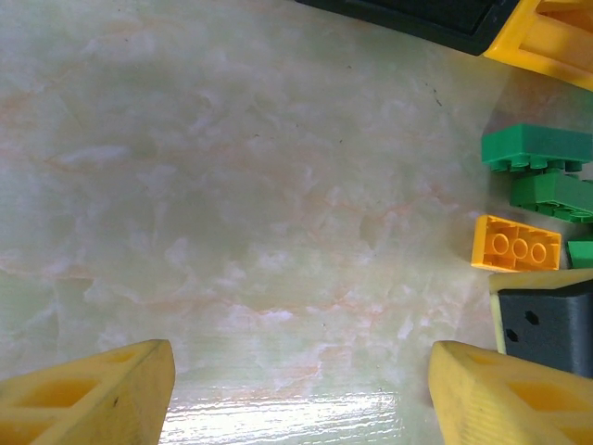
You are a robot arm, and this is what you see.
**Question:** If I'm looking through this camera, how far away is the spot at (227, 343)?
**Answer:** 7.5 inches

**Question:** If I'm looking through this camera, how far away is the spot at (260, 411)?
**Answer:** 7.7 inches

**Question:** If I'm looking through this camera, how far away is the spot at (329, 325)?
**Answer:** 8.3 inches

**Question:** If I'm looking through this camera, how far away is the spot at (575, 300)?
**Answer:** 4.7 inches

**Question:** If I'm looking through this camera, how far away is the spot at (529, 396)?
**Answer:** 2.8 inches

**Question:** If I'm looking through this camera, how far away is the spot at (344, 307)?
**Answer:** 8.4 inches

